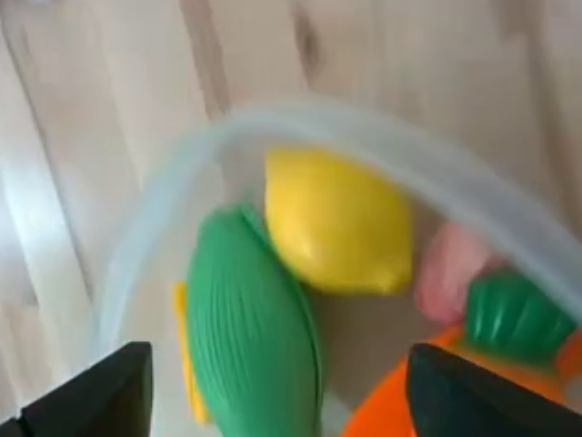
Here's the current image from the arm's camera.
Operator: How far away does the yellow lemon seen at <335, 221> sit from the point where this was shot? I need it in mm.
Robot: 194
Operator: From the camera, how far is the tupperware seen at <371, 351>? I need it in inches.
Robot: 9.1
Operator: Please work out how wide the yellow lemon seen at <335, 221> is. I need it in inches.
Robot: 1.9
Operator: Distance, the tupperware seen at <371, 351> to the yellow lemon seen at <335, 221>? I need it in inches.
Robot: 2.5
